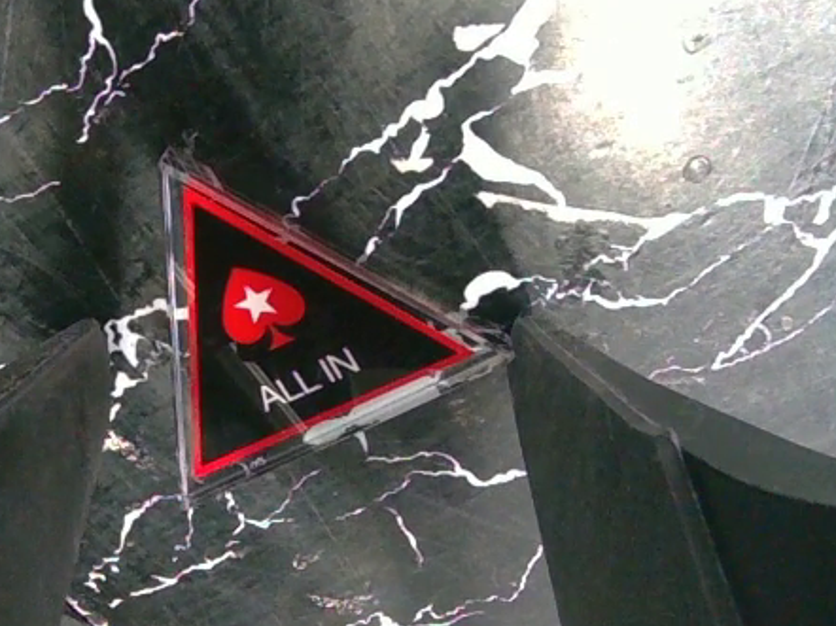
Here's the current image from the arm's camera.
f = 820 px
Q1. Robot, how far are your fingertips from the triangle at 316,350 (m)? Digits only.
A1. 0.004

